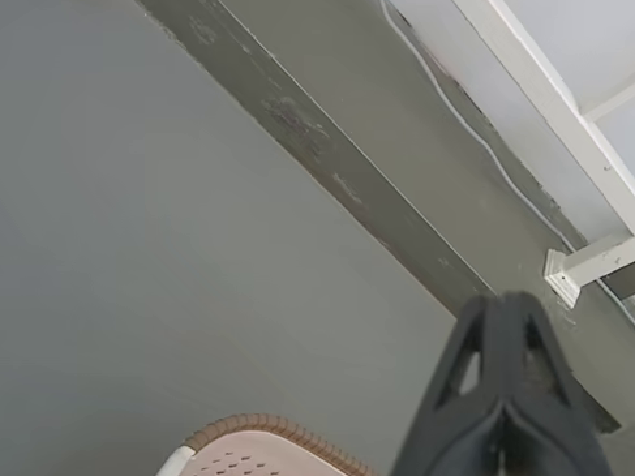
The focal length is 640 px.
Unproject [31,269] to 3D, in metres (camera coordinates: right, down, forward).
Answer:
(-0.204, 0.024, 0.524)

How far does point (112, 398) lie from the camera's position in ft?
1.681

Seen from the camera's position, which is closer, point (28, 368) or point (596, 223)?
point (28, 368)

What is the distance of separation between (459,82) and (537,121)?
0.450 ft

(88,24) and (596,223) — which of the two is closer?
(88,24)

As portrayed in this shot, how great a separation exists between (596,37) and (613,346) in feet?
1.544

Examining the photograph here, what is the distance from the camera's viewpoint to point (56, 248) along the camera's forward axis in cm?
54.4

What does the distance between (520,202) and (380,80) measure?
28.3 cm

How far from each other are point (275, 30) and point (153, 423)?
1.374ft

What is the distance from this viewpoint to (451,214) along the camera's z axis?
0.784 meters

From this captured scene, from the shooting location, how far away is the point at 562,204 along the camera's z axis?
1031mm

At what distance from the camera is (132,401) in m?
0.521

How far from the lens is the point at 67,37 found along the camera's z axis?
0.643 metres

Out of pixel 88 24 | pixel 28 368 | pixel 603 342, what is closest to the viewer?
pixel 28 368

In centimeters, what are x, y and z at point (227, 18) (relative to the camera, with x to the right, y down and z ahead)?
(-8.5, -21.8, 68.7)

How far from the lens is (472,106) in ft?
3.197

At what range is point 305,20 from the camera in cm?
76.2

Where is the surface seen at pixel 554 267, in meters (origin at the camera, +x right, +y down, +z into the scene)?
(0.336, 0.041, 0.871)

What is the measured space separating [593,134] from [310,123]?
1.104 ft

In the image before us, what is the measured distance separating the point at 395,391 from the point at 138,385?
27.5 centimetres

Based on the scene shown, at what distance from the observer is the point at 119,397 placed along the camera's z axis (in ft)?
1.693

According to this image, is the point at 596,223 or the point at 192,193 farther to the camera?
the point at 596,223

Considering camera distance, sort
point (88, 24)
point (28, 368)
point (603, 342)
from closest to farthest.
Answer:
point (28, 368) < point (88, 24) < point (603, 342)
